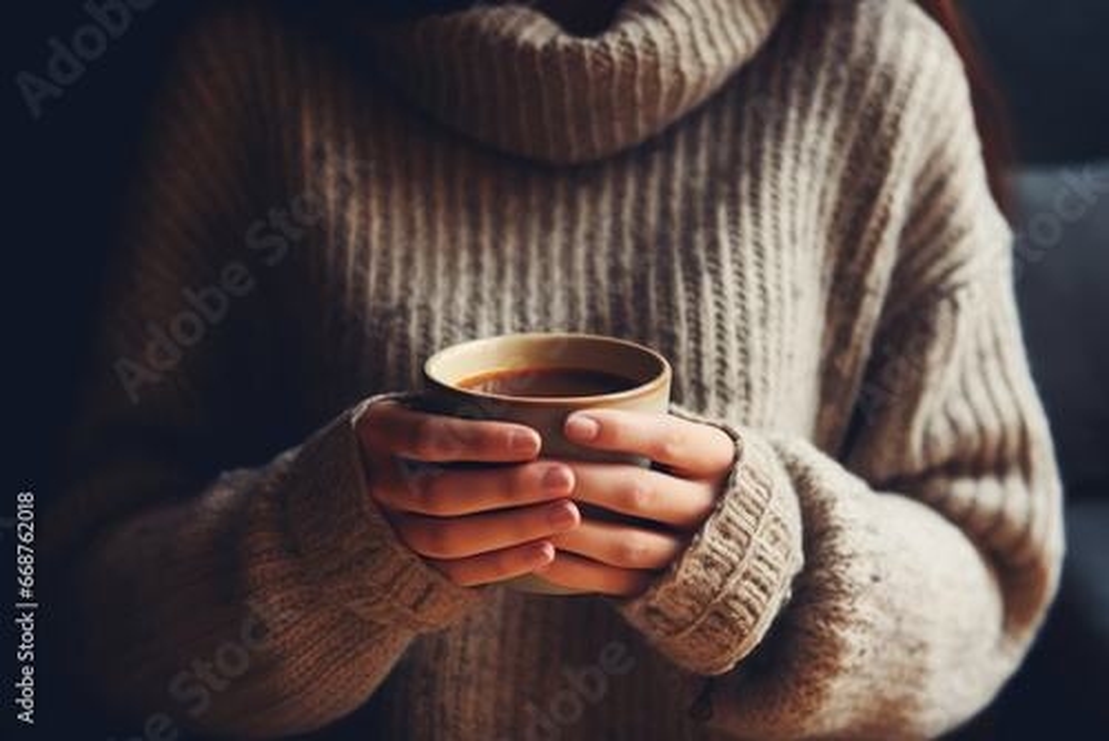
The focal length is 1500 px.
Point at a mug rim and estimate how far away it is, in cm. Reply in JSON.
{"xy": [551, 400], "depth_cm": 53.1}
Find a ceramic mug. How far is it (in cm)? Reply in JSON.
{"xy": [548, 396], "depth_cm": 59.5}
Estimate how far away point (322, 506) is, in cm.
62.4
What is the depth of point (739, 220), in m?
0.75
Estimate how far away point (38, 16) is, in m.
0.77
